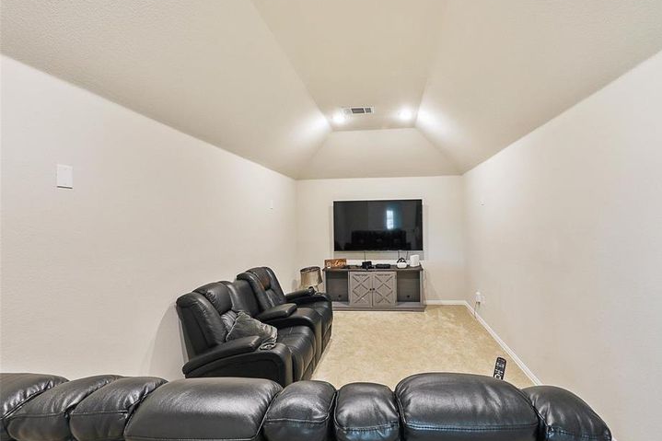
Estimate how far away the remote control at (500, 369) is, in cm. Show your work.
Edges: (502, 357), (497, 379)
Actual size across the view ≈ 11.7 cm
Size in the image = √((502 - 497)² + (379 - 357)²) = 23 px
Focal length ≈ 290 px
Depth = focal length · actual size / size in the image = 290 · 11.7 / 23 = 147.5 cm
